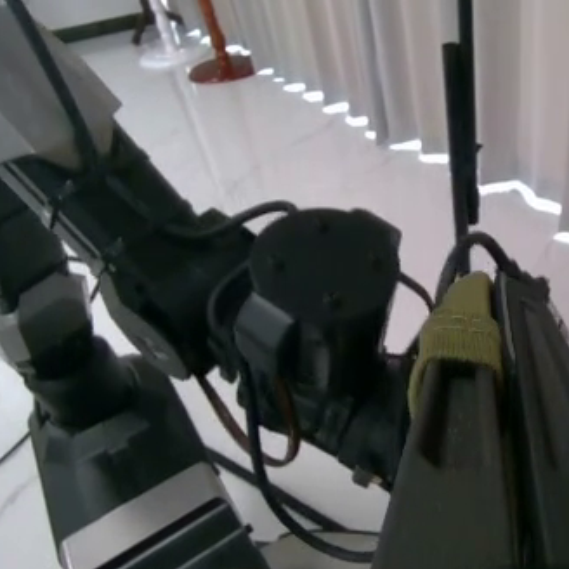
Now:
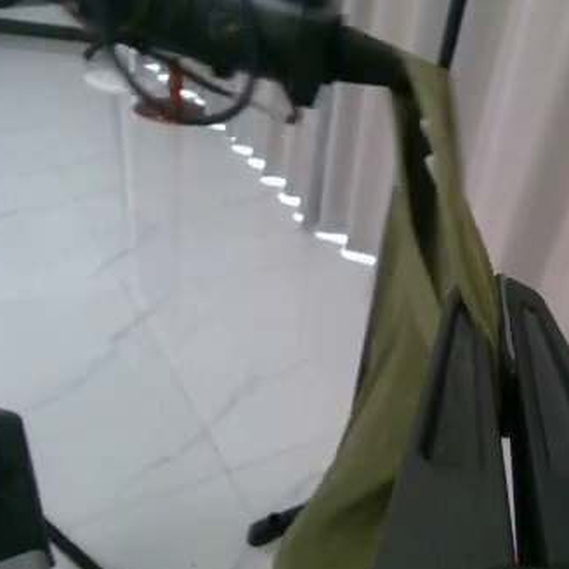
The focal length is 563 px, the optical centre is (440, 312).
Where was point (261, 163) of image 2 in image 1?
[318, 95]
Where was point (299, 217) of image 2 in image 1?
[371, 134]
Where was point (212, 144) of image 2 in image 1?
[267, 90]
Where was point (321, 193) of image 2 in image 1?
[384, 106]
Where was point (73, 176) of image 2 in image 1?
[157, 155]
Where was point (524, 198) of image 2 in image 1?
out of view
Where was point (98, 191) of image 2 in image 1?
[181, 163]
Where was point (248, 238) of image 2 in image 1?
[326, 168]
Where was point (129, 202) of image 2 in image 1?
[211, 164]
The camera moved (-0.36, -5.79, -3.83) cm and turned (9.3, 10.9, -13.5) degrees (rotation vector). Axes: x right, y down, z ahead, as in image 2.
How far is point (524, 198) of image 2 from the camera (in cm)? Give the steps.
Match in image 1: out of view, so can't triangulate
Depth ~ 148.2 cm
